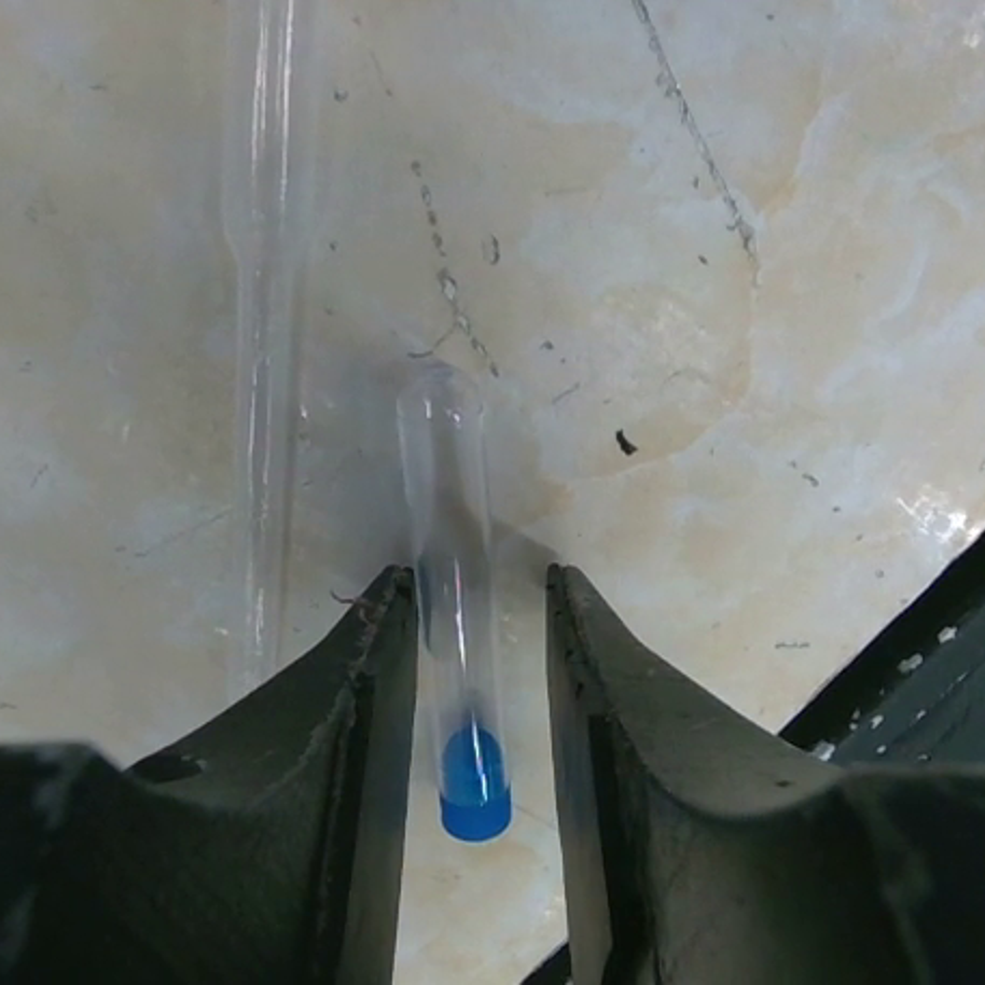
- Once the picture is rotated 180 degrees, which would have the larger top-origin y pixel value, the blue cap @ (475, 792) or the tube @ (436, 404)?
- The tube
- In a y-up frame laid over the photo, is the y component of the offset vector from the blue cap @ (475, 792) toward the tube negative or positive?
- Positive
